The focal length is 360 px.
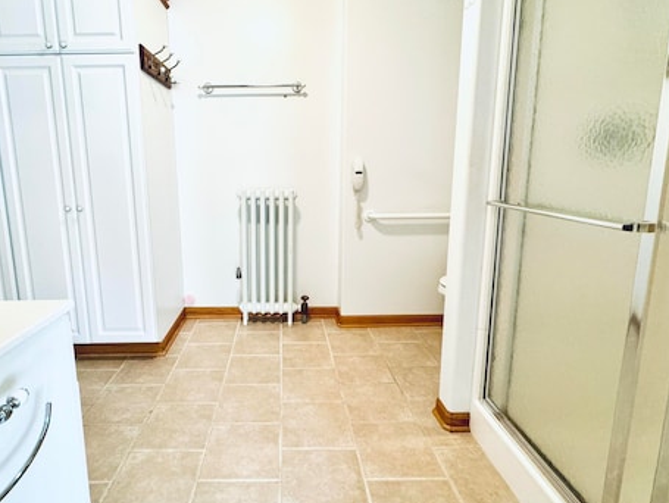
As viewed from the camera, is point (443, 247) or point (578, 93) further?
point (443, 247)

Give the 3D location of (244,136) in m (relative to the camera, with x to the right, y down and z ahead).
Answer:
(-0.65, -0.82, 2.42)

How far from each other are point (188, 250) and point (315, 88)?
1464 millimetres

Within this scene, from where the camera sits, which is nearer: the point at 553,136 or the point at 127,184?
the point at 553,136

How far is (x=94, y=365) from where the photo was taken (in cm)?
197

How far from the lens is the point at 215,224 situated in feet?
8.27

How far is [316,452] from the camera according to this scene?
151 centimetres

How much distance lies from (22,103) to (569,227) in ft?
8.22

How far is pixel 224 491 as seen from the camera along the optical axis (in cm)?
128

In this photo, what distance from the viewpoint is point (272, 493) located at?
130 cm

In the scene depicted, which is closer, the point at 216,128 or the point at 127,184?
the point at 127,184

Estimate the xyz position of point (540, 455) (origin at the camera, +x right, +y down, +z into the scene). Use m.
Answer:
(0.67, 0.68, 1.38)

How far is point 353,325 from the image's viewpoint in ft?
8.73

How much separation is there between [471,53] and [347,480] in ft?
5.43

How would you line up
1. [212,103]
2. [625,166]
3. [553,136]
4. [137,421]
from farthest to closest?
[212,103] → [137,421] → [553,136] → [625,166]

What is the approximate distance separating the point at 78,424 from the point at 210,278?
1836 millimetres

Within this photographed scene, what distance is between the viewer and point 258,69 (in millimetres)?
2334

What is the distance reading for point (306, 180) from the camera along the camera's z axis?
8.37ft

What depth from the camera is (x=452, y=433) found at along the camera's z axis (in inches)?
66.8

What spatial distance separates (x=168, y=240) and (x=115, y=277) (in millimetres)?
419

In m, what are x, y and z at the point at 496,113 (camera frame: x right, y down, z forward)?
(0.59, -0.52, 1.43)

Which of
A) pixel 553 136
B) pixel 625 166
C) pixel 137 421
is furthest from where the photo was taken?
pixel 137 421

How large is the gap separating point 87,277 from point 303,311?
1.45m
